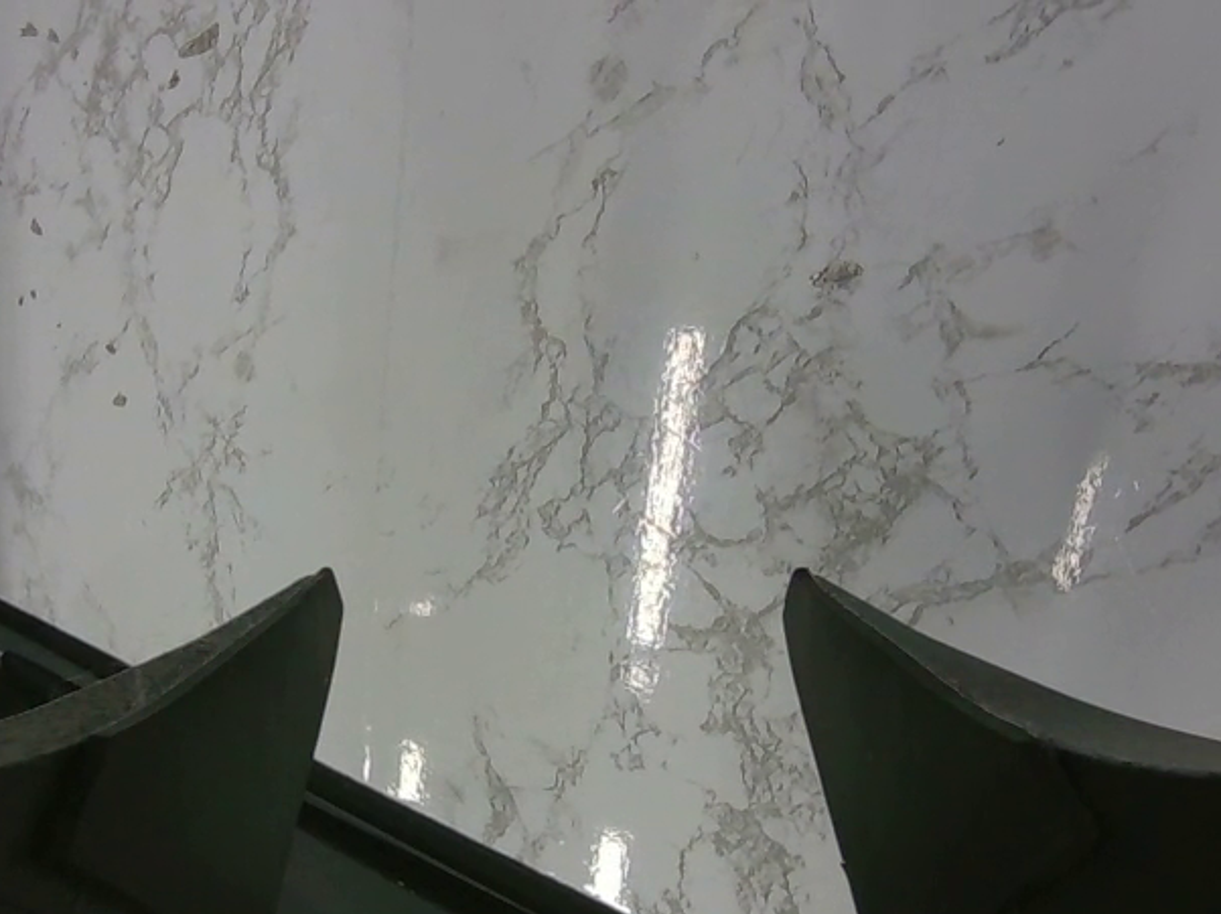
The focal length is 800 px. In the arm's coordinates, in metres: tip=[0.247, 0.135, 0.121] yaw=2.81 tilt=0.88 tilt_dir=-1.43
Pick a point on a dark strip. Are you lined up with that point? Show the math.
Dark strip: at (536, 900)
Going straight down, the gripper lands at: (734, 522)
Error right in the picture ≈ -0.078 m
Error up in the picture ≈ -0.156 m
Picture right, in the arm's axes = (cos(yaw), sin(yaw)) = (cos(2.81), sin(2.81)) = (-0.946, 0.326)
Picture up, in the arm's axes = (-sin(yaw), cos(yaw)) = (-0.326, -0.946)
Move = error right × picture right + error up × picture up = -0.078 × (-0.946, 0.326) + (-0.156) × (-0.326, -0.946) = (0.125, 0.122) m
New position = tip + move = (0.247, 0.135) + (0.125, 0.122) = (0.372, 0.257) m
Distance to move = √(0.125² + 0.122²) = 0.175 m
Lined up (within 0.02 m)? 0.175 ≥ 0.02, so no
